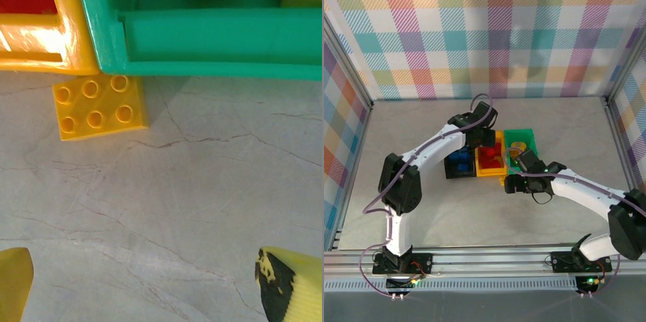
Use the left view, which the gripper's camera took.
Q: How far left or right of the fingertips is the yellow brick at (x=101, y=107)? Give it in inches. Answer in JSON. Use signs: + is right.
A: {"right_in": -0.9}
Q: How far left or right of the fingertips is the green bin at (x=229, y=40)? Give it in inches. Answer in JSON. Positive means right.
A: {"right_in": 1.4}
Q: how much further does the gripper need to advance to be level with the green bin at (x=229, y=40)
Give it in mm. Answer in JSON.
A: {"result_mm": 49}
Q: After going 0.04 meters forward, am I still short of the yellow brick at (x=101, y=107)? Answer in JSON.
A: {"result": true}
